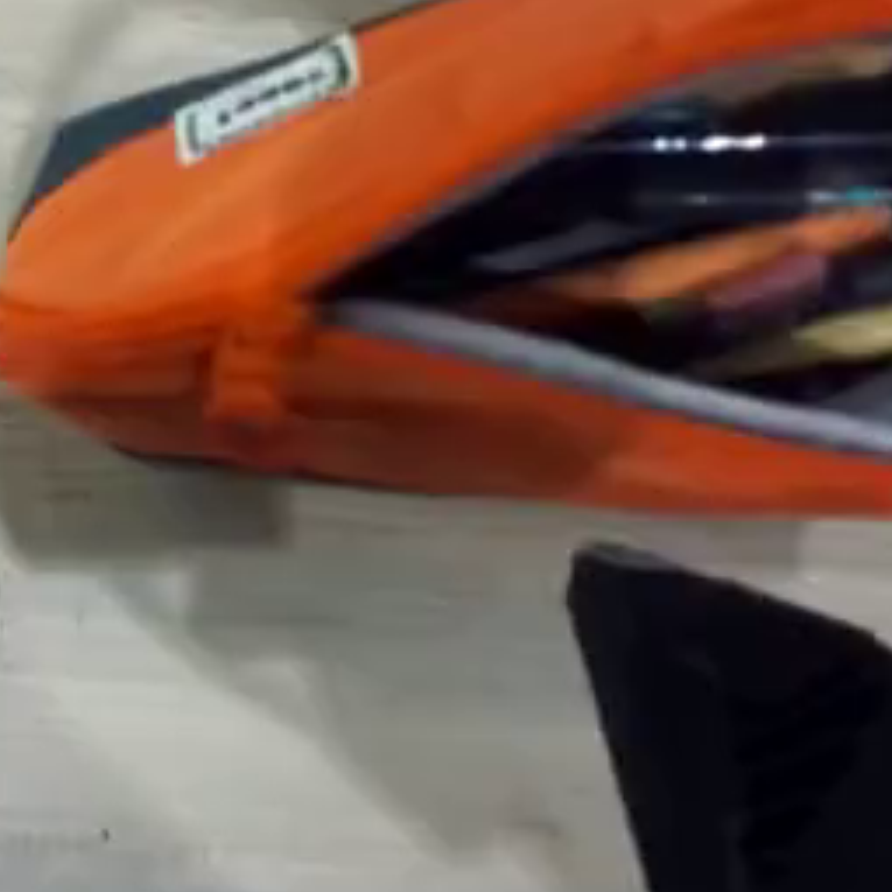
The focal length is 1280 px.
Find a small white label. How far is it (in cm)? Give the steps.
Pixel: (316, 75)
Endpoints: (175, 140), (353, 59)
Size in pixels = sqrt((353 - 175)**2 + (140 - 59)**2) = 196 px
Physical size ~ 3.7 cm
Depth = focal length * physical size / size in pixels = 1280 * 3.7 / 196 = 24.2 cm
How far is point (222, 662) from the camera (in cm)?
31.7
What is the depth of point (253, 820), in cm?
32.8
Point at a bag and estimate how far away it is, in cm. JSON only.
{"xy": [253, 257], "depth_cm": 19.5}
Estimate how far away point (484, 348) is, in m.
0.198
